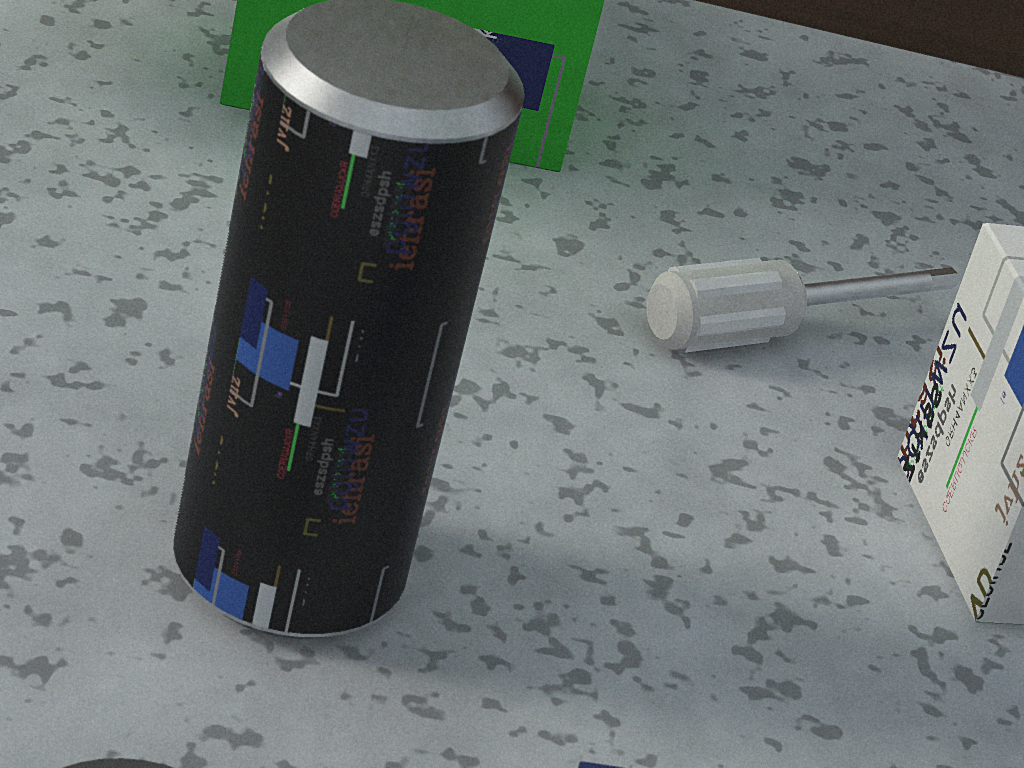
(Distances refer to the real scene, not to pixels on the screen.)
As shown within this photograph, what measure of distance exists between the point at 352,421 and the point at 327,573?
0.041m

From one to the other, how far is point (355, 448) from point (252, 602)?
0.155 feet

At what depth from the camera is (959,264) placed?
0.779 m

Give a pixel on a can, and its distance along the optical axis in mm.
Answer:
(342,312), 524 mm

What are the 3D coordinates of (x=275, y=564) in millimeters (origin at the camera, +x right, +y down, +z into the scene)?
(-50, 38, 560)

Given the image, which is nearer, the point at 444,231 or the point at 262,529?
the point at 444,231

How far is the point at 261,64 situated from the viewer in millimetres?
516

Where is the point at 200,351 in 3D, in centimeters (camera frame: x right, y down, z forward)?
(-7.8, -0.8, 65.9)

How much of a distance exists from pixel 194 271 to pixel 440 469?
9.6cm

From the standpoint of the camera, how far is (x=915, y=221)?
0.795 metres

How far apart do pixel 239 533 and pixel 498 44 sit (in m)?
0.236

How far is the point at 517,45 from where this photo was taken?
750 mm

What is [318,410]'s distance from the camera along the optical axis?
537 millimetres

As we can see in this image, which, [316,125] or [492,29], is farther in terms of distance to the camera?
[492,29]

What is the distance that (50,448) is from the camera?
0.613 m

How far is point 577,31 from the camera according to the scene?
2.450 feet

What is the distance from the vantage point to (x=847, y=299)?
2.388 ft

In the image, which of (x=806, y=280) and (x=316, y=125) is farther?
(x=806, y=280)
